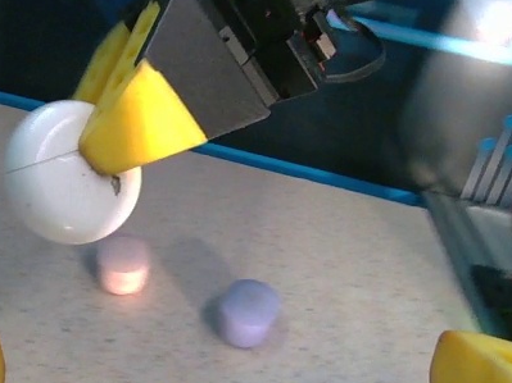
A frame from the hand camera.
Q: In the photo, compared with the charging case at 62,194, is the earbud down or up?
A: down
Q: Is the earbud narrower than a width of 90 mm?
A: yes
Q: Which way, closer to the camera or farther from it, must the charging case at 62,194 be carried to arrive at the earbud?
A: farther
